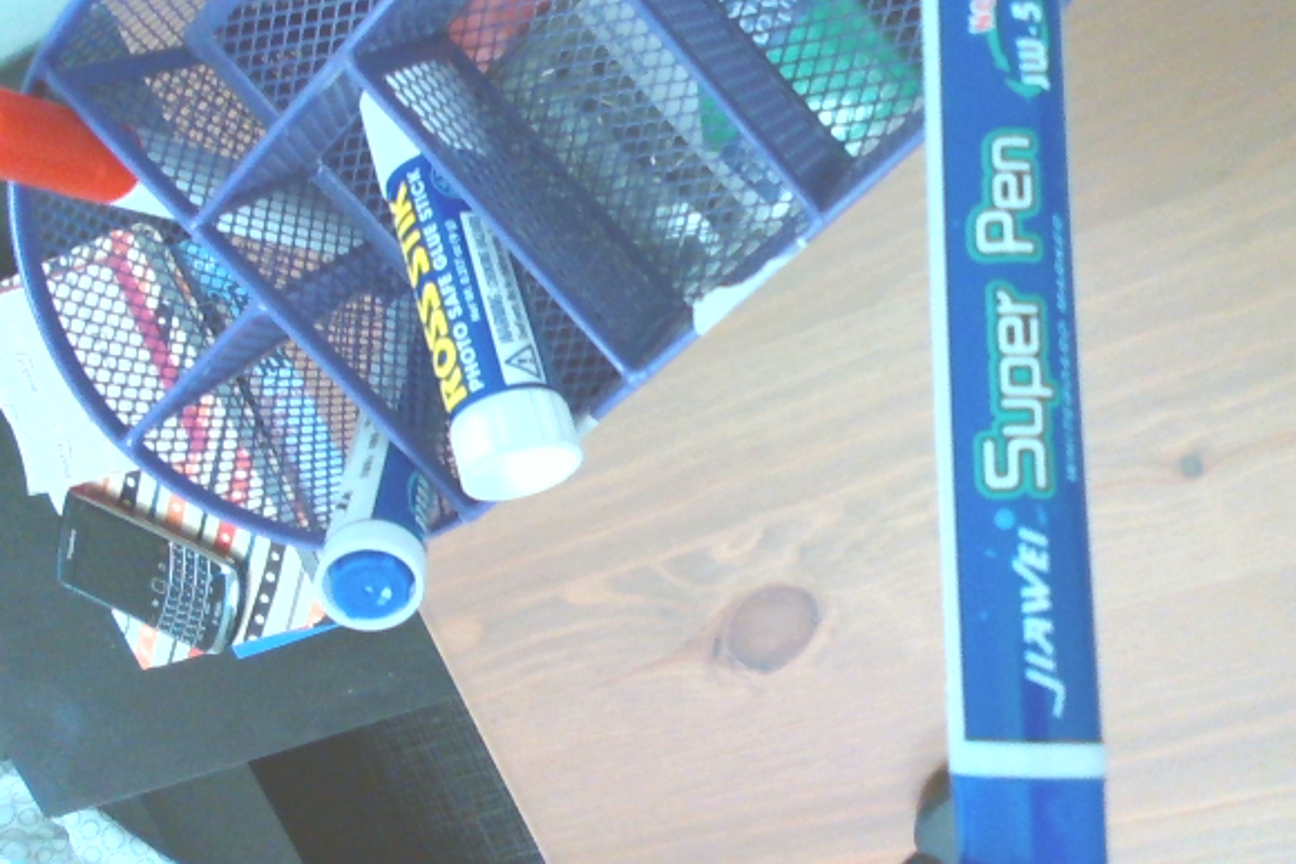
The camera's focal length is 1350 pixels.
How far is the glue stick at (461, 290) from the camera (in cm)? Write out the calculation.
Physical span: about 1.7 cm
Opposite edges: (416, 303), (513, 277)
Apparent span = sqrt((513 - 416)^2 + (303 - 277)^2) = 100 px
Distance from the camera = focal length * physical span / apparent span = 1350 * 1.7 / 100 = 22.9 cm
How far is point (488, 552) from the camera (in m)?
0.375
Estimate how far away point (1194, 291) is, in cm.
30.6
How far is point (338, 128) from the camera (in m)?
0.260
